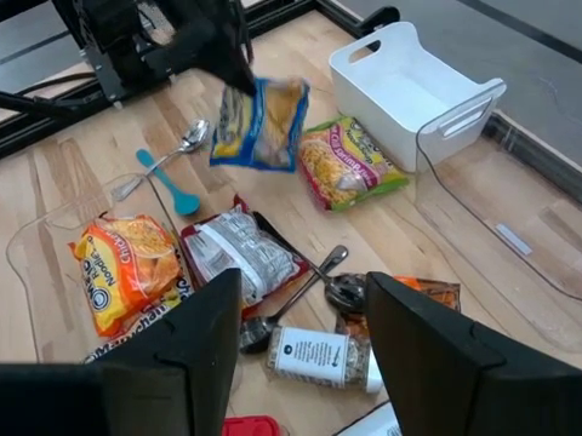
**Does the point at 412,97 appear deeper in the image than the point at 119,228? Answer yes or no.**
Yes

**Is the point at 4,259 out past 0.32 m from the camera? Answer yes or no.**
Yes

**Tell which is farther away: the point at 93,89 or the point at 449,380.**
The point at 93,89 is further away.

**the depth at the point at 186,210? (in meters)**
It's 0.521 m away.

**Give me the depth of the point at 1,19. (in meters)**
0.879 m or so.

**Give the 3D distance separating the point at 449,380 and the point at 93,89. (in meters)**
The distance is about 0.776 m.

